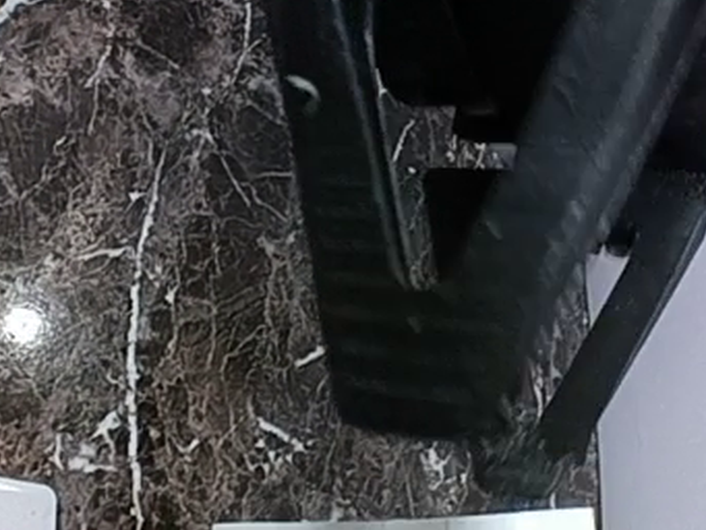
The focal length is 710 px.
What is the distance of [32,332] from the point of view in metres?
0.37

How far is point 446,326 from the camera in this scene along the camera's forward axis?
0.07 meters

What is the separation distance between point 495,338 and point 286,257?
46.1 centimetres

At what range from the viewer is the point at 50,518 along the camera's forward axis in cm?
31.8

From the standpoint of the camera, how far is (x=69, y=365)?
1.235ft

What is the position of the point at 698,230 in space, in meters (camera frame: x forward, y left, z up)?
(0.135, -0.072, 0.007)

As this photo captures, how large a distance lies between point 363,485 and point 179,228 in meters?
0.22

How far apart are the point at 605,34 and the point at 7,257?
0.38m

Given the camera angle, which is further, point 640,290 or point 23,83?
point 23,83

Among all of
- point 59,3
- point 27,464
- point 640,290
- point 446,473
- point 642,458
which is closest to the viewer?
point 640,290

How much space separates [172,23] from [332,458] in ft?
1.17

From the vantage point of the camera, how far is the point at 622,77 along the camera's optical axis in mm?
65

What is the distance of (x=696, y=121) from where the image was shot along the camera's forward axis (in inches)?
4.94

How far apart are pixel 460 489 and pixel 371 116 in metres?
0.52

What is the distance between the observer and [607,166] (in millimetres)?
66

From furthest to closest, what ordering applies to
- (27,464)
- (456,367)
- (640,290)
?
(27,464) > (640,290) > (456,367)

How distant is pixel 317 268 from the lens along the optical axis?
0.07 meters

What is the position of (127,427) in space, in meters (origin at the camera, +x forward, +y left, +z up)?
(0.387, 0.130, -0.093)

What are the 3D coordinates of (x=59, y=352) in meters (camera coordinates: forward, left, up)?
(0.375, 0.166, -0.050)

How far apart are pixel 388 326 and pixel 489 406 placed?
1.3 cm

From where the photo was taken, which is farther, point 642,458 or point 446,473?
point 642,458

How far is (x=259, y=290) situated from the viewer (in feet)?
1.62
